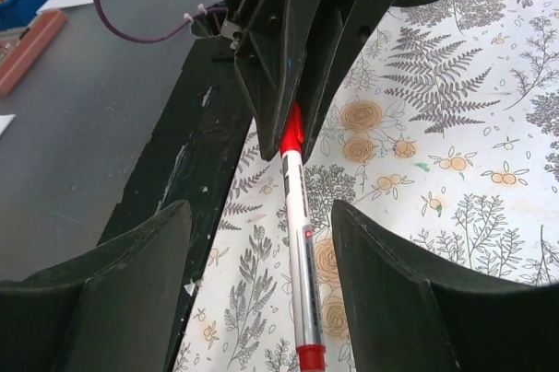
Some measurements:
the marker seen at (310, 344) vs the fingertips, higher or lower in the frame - Lower
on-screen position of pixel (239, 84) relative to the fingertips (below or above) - Above
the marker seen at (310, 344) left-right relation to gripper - Right
